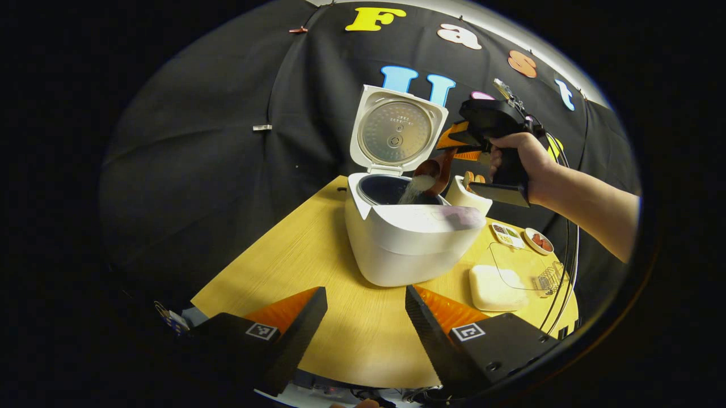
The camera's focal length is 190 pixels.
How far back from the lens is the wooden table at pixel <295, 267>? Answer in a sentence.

Seen from the camera, the wooden table at pixel <295, 267> lies at a depth of 13.1 inches.

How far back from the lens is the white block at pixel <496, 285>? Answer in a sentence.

Seen from the camera, the white block at pixel <496, 285> lies at a depth of 12.3 inches.

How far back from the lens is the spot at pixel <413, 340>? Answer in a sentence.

Seen from the camera, the spot at pixel <413, 340> lies at a depth of 8.7 inches.

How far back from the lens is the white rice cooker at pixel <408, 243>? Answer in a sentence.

Seen from the camera, the white rice cooker at pixel <408, 243> lies at a depth of 9.8 inches.

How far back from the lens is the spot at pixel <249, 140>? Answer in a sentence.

Seen from the camera, the spot at pixel <249, 140> lies at a depth of 24.9 inches.

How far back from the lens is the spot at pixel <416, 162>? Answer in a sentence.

Seen from the camera, the spot at pixel <416, 162> lies at a depth of 19.8 inches.

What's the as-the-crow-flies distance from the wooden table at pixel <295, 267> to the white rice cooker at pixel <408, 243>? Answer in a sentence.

Measured in 3D, the distance from the wooden table at pixel <295, 267> to the white rice cooker at pixel <408, 243> is 9.2 inches.

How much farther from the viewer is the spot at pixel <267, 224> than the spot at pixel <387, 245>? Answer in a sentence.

Along the optical axis, the spot at pixel <267, 224> is offset behind the spot at pixel <387, 245> by 25.3 inches.

